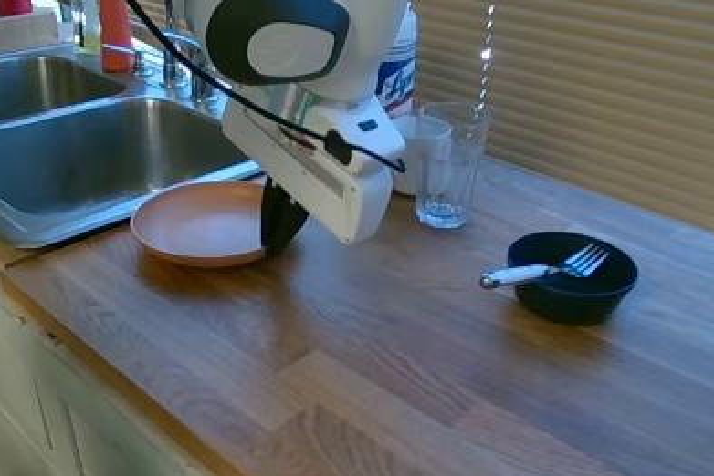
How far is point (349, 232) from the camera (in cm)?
64.1
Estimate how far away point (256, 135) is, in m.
0.689
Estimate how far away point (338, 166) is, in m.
0.612
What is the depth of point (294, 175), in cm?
66.9
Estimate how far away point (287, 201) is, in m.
0.699
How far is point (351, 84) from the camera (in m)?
0.585
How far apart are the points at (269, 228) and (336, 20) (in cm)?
26.2
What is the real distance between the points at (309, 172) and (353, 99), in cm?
8.8
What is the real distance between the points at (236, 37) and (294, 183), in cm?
19.3
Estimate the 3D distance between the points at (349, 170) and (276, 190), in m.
0.127
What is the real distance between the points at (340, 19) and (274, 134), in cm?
17.1
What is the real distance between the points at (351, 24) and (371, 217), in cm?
16.7
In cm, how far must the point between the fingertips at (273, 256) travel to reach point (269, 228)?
3.9
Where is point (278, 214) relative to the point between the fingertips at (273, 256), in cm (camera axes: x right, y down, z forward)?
0.8, -4.1, -4.6
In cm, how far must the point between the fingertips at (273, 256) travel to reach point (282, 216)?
6.4
